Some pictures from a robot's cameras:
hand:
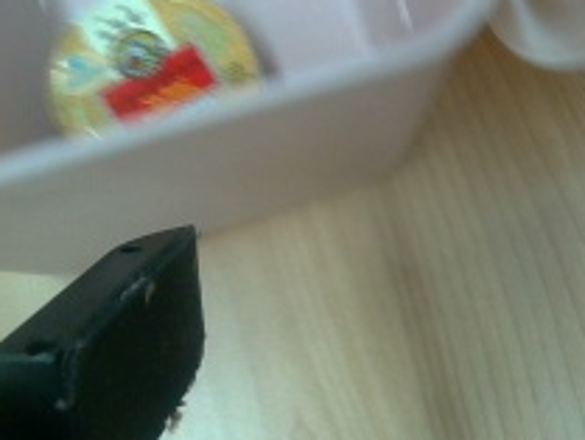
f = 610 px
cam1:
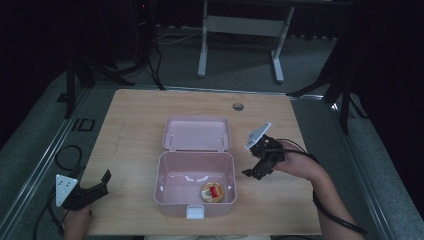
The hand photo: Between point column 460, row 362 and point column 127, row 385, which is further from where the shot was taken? point column 460, row 362
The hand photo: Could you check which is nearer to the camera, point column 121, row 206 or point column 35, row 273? point column 121, row 206
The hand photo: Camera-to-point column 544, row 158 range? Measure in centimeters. 22.4cm
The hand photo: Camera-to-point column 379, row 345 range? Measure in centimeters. 21.9cm
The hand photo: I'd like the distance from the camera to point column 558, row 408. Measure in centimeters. 21.0cm
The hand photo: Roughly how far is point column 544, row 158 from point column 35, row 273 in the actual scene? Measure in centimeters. 19.4cm
